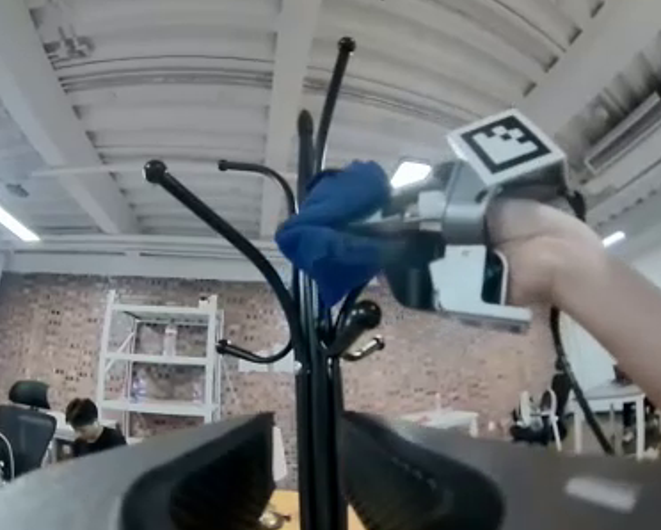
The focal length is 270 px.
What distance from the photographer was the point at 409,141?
1847 mm

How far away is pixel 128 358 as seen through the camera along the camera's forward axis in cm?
159.3

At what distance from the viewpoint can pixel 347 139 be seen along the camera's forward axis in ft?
5.905

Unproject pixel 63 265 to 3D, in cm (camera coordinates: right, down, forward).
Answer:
(-288.0, -3.8, 208.1)

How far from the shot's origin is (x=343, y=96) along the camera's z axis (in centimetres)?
148.1

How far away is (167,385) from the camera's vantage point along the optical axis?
2034 mm

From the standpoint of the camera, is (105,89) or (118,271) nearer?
(105,89)

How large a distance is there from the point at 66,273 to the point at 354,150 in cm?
312.1

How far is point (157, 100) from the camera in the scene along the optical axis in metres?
1.293

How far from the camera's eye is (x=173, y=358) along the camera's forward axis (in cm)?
169.3

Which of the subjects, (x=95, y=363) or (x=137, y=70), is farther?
(x=95, y=363)

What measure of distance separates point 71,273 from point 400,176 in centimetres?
323.0

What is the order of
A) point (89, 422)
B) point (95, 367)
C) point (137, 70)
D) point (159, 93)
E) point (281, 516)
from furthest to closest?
point (95, 367) → point (159, 93) → point (137, 70) → point (89, 422) → point (281, 516)

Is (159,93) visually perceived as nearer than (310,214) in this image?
No

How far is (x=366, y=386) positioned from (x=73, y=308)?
315.9 centimetres

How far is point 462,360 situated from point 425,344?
1.852 feet

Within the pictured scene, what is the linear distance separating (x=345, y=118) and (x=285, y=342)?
199.5 centimetres

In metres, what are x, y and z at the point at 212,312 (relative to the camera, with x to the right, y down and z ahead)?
(-0.915, 0.365, 1.932)

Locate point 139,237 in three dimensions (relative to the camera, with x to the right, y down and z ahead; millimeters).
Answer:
(-1692, -272, 2035)

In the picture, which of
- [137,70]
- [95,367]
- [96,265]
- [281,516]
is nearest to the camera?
[281,516]

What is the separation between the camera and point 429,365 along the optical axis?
9.356ft

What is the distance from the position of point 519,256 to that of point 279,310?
2604 mm

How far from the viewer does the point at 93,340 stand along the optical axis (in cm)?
195.3
